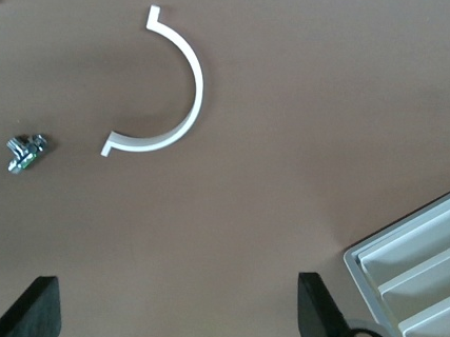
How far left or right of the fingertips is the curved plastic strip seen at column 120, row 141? Left by 9.8 cm
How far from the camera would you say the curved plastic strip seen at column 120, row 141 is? 51.3 cm
